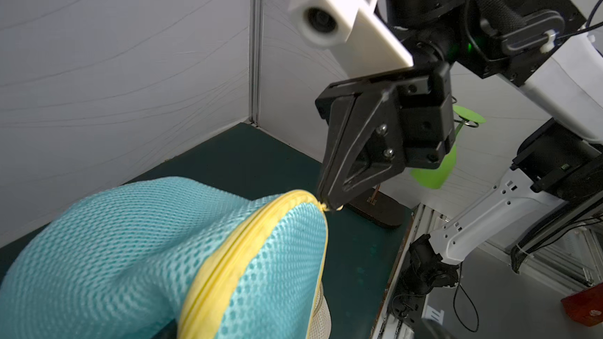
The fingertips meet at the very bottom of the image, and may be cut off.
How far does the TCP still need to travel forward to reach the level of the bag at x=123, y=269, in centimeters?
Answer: 1.1cm forward.
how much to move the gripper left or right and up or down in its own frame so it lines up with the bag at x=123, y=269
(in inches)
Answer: The in-plane displacement from the gripper axis to the bag at x=123, y=269 amounts to 2.9in to the left and 0.8in up.
